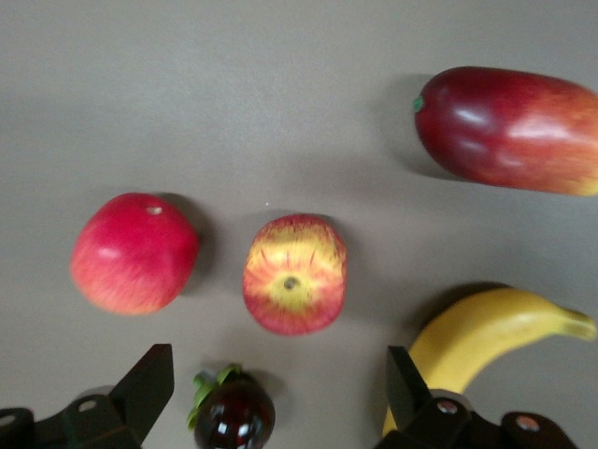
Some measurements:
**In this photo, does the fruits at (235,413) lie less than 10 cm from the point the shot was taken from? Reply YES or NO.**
NO

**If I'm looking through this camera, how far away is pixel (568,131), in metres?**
0.186 m.

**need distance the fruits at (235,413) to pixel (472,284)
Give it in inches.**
Straight line: 7.7 in.

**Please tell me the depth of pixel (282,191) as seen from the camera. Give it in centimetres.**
26.1 cm.

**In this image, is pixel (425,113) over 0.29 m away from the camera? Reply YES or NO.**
NO

